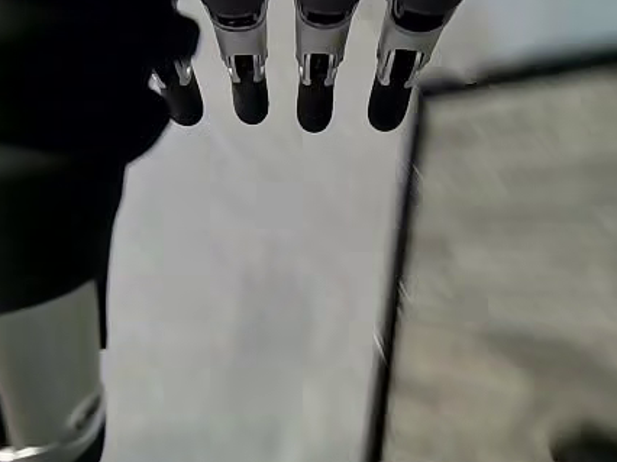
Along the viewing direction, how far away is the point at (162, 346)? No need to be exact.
The camera is 38 centimetres from the point at (162, 346).
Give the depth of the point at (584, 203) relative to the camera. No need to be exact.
Close to 60 centimetres.
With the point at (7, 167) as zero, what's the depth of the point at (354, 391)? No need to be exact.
The point at (354, 391) is 57 centimetres farther back.
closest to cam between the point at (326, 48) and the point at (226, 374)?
Looks like the point at (326, 48).
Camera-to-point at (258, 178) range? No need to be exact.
Approximately 47 centimetres.
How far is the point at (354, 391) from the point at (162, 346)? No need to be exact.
Looks like 33 centimetres.
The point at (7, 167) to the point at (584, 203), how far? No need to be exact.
Looks like 67 centimetres.
